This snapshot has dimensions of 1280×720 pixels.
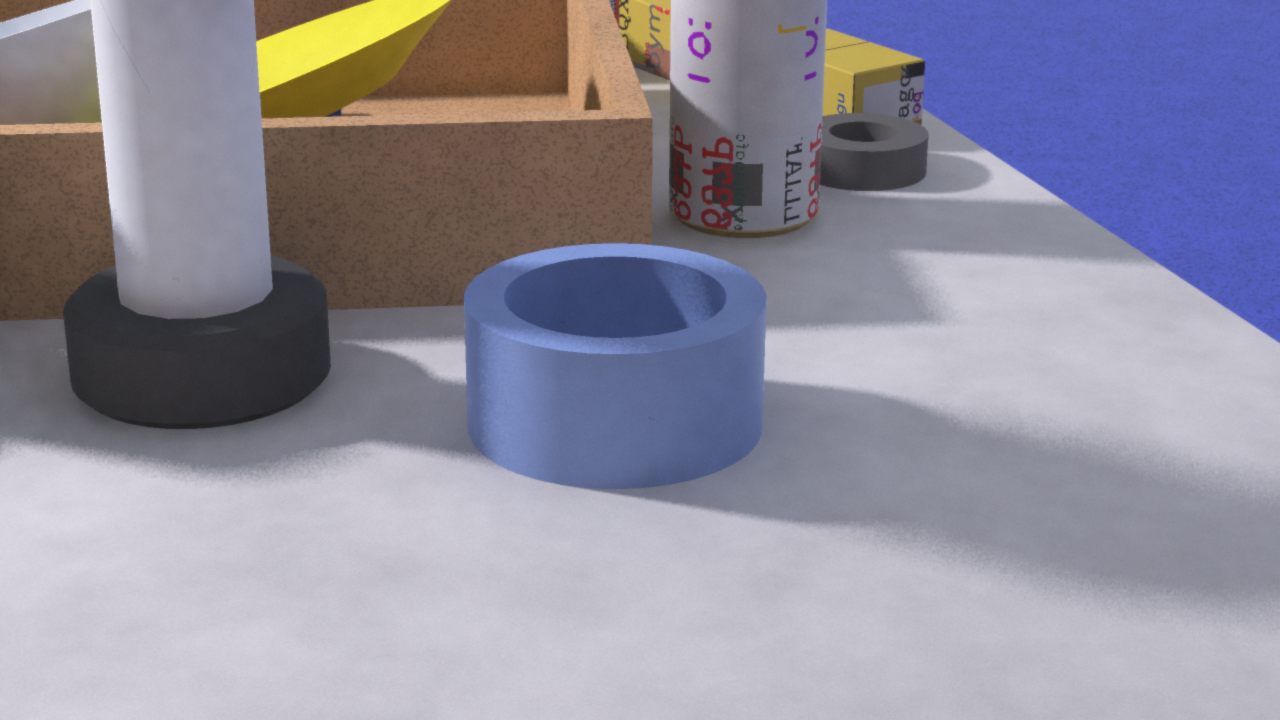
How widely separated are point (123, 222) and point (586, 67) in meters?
0.306

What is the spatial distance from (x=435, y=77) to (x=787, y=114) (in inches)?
10.57

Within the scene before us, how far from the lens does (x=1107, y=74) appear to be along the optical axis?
4.216 metres

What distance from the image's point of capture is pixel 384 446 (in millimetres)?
747

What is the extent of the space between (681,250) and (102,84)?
209 millimetres

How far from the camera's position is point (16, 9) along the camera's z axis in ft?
3.573

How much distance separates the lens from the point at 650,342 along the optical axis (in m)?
0.708

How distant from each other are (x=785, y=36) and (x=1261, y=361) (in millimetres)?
234

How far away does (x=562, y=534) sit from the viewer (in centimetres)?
68.8

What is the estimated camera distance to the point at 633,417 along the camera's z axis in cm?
70.8

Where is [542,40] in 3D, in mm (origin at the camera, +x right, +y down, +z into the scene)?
(-50, -164, 1123)

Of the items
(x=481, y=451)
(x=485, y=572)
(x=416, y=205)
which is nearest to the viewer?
(x=485, y=572)

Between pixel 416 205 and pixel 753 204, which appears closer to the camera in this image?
pixel 416 205

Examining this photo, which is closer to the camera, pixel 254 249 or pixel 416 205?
pixel 254 249

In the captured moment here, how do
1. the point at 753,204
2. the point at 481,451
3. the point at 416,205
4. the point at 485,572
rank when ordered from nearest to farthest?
the point at 485,572 < the point at 481,451 < the point at 416,205 < the point at 753,204

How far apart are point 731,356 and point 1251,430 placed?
190 millimetres

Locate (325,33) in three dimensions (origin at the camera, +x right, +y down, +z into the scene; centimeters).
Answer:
(-14.8, -15.4, 103.0)

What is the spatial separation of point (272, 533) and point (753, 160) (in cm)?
31.7

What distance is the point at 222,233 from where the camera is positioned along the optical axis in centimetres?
75.2

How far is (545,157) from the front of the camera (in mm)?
846

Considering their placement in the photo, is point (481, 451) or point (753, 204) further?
point (753, 204)

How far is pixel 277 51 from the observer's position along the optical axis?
1.034 metres

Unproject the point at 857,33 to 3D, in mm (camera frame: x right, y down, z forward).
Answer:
(446, -670, 4493)
